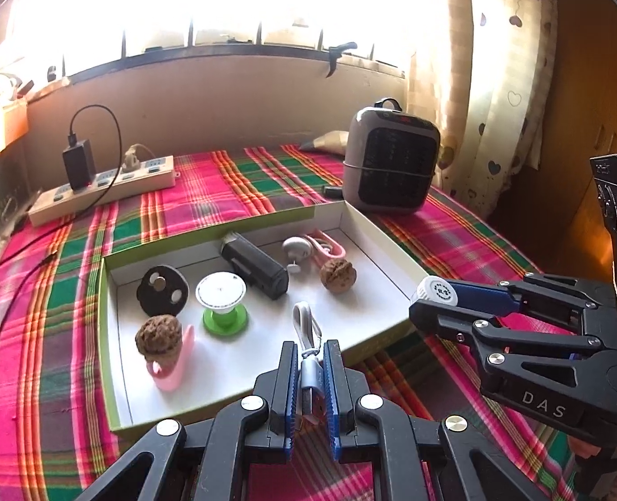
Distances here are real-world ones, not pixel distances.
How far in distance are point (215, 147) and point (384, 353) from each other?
0.524 metres

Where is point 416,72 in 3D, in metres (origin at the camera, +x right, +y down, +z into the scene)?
(0.229, -0.391, 0.471)

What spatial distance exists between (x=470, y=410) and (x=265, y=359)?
156mm

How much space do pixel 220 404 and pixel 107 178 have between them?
378 millimetres

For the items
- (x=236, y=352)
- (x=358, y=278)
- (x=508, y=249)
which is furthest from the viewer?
(x=508, y=249)

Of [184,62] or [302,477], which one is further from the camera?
[184,62]

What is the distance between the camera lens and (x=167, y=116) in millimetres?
454

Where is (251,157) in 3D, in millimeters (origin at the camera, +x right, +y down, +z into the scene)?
(-102, -170, 470)

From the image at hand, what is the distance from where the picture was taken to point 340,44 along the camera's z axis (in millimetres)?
502

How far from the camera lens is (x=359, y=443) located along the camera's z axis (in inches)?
2.33

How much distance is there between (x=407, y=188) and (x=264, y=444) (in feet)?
1.051

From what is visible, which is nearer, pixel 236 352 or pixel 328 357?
pixel 328 357

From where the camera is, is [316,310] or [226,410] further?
[316,310]

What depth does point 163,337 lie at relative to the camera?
12.8 cm

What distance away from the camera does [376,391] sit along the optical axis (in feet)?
0.529

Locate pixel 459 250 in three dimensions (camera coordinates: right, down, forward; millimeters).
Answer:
(191, -4, 313)

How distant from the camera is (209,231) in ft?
0.732

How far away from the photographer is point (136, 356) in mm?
154

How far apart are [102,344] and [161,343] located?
1.80 inches

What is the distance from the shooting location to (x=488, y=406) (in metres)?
0.152

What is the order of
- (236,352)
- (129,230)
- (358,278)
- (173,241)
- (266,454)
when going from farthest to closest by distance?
(129,230) > (358,278) > (173,241) > (236,352) > (266,454)

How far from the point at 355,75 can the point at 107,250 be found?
2.015ft

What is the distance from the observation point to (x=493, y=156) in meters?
0.715
